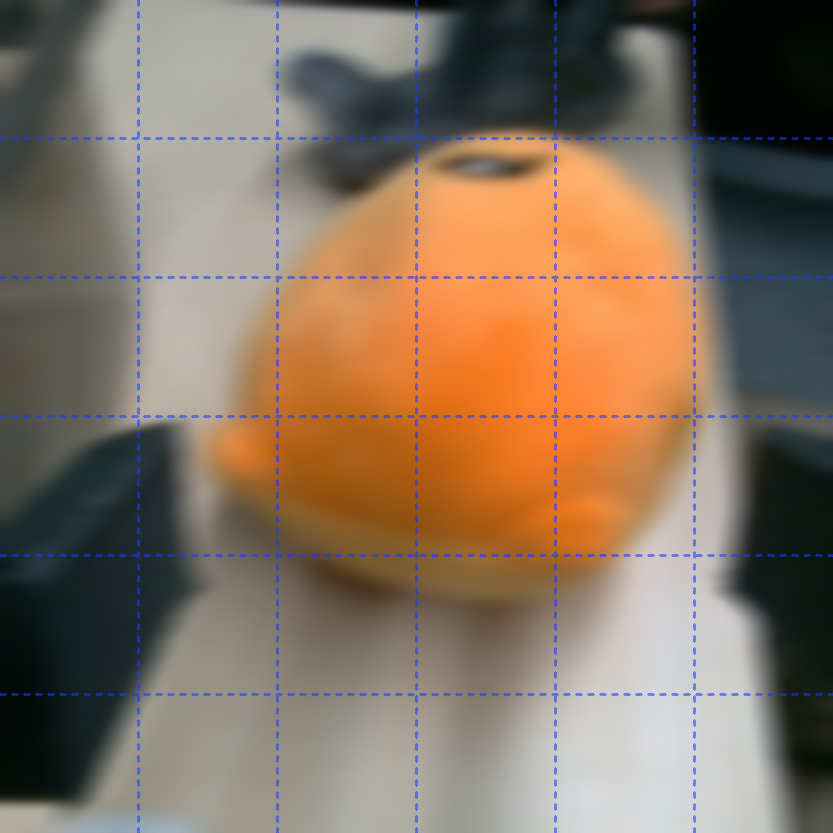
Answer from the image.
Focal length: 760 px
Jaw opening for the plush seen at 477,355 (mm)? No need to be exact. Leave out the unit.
116

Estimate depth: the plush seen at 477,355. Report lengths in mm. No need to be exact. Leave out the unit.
171

